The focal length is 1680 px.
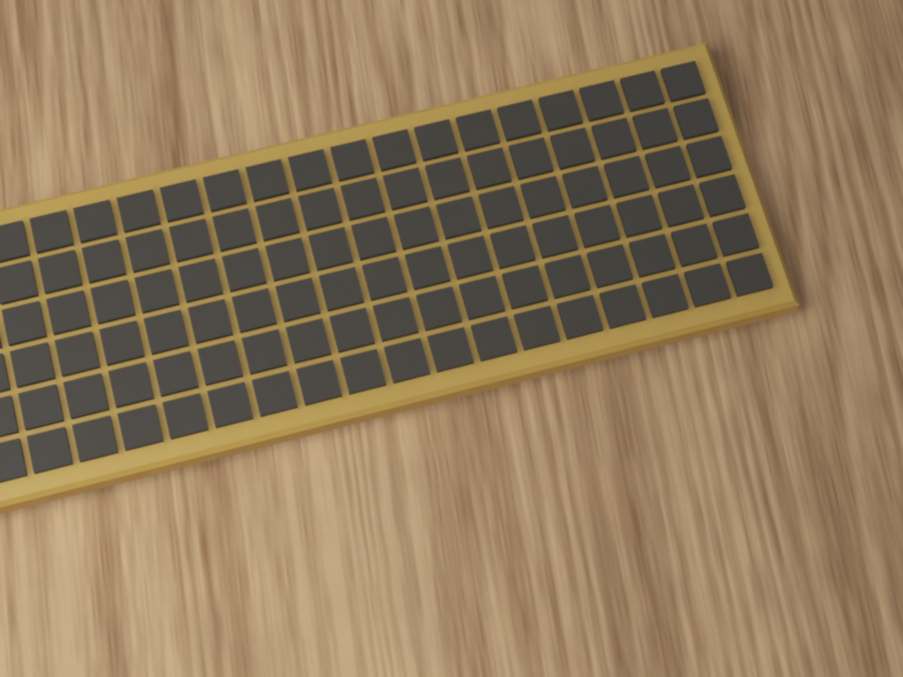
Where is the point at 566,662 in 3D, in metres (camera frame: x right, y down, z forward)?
(0.047, 0.132, 0.683)

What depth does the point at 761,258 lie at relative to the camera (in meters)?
0.72

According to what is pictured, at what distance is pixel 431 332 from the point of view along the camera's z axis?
0.71 metres

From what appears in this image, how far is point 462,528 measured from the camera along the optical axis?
0.70 m

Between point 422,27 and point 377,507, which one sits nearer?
point 377,507

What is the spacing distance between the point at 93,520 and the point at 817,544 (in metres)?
0.30

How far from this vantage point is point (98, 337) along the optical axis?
708 mm

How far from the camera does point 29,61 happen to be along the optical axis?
763 millimetres

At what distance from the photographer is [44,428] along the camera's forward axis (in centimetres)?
69.5

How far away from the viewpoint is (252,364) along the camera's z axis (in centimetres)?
70.2

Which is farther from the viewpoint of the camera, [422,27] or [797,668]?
[422,27]

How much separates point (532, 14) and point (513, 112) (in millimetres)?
61

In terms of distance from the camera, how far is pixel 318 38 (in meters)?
0.77

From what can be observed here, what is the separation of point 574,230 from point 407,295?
78 millimetres

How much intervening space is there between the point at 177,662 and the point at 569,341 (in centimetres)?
20.9

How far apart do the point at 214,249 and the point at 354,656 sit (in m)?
0.18

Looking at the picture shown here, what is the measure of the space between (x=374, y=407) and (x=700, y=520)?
5.69 inches

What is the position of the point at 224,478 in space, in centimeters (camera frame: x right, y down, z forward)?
(-9.5, 5.9, 70.4)

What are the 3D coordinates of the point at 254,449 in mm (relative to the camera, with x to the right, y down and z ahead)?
(-83, 47, 705)

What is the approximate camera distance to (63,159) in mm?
748
